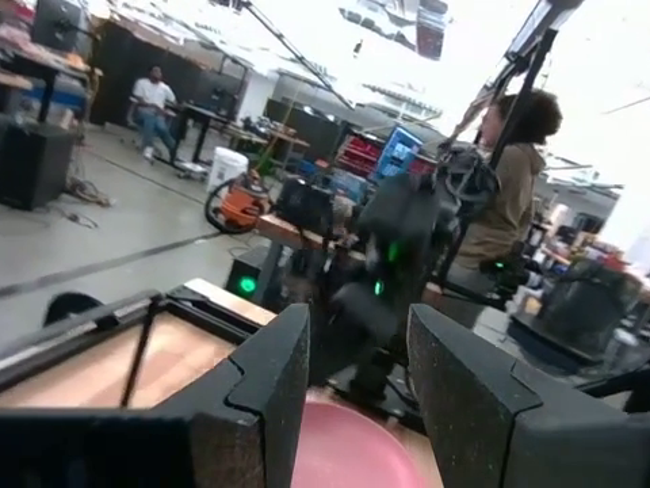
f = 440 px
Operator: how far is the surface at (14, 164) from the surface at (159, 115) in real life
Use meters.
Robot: The real-world distance between the surface at (159, 115) and the surface at (14, 164) is approximately 2.433 m.
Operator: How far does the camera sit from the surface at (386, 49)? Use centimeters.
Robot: The surface at (386, 49) lies at roughly 491.0 cm from the camera.
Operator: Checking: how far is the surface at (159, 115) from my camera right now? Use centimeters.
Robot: From the viewpoint of this photo, the surface at (159, 115) is 521.7 cm away.
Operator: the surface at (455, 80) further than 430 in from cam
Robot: no
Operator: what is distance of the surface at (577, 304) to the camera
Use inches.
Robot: The surface at (577, 304) has a depth from the camera of 110.2 in.
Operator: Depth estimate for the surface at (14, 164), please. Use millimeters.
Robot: The surface at (14, 164) lies at roughly 2996 mm from the camera.
